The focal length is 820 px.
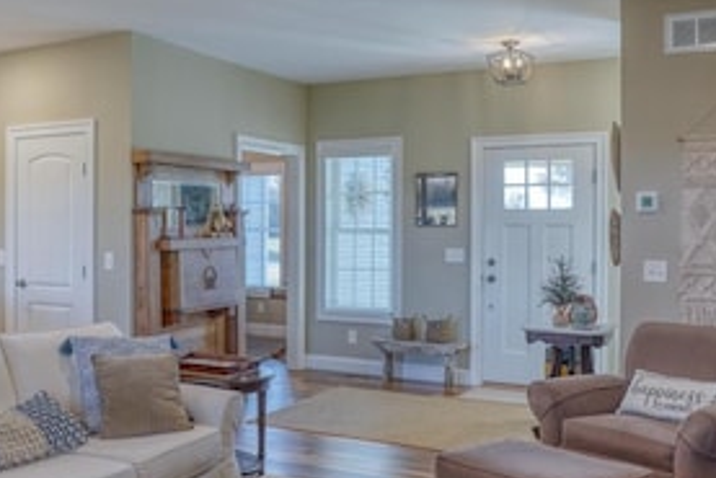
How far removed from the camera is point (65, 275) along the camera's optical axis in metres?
5.80

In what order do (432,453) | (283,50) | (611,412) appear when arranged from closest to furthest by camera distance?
(611,412)
(432,453)
(283,50)

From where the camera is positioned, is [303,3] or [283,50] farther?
[283,50]

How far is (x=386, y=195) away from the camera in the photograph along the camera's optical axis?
7.78 metres

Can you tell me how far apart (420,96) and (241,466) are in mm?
4240

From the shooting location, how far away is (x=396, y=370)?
7587 mm

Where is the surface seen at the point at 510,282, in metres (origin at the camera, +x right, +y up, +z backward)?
(1.27, -0.38, -7.36)

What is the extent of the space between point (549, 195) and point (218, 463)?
14.6 feet

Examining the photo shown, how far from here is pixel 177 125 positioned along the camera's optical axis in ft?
19.8

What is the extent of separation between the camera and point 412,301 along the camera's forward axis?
7.67 metres

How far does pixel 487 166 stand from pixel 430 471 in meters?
3.39

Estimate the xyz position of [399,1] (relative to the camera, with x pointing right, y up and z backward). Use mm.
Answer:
(226, 1451, -5071)

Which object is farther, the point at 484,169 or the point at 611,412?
the point at 484,169

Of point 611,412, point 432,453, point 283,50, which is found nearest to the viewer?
point 611,412

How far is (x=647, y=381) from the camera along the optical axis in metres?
4.30

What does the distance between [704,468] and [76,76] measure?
15.1 ft

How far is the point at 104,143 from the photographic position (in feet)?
18.4

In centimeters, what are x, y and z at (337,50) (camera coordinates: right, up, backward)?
(-19, 148, -643)

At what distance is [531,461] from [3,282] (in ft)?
14.4

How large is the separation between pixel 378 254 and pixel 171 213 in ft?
8.27

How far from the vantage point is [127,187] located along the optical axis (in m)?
5.51

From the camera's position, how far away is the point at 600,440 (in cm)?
394

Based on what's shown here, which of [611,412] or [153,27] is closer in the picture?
[611,412]
